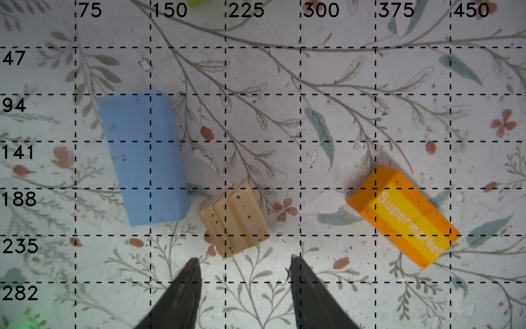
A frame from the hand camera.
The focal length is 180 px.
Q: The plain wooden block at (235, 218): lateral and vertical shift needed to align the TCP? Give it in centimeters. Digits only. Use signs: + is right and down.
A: (-0.6, -2.0)
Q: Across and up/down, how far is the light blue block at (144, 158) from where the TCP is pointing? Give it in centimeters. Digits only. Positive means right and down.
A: (-4.8, -5.0)
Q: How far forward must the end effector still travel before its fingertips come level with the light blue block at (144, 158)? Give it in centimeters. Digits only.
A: 1.9
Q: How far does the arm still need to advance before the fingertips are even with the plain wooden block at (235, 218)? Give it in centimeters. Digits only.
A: 1.3
